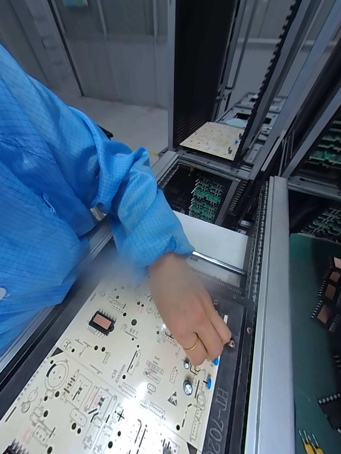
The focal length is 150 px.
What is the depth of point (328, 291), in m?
0.23
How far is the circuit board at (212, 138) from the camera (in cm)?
57.2
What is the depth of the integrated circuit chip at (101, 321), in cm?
21.3
